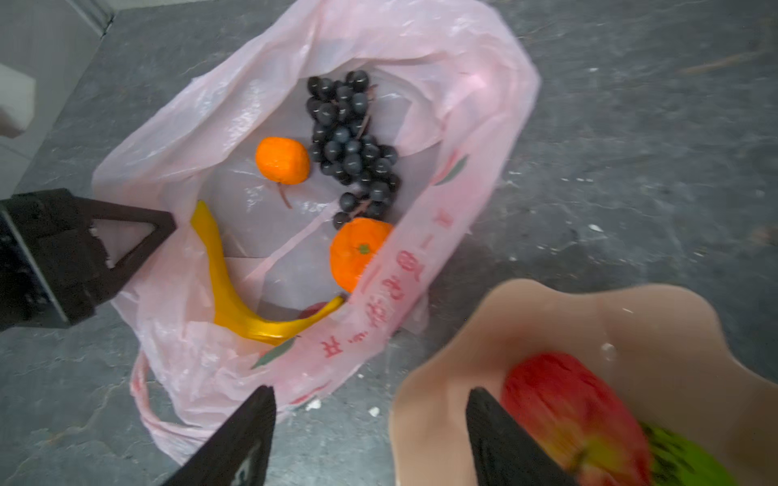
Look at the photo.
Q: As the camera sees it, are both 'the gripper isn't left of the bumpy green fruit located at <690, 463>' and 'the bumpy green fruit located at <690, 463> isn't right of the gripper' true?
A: No
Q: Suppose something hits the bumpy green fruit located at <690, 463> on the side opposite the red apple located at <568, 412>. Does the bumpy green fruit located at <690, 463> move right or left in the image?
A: Left
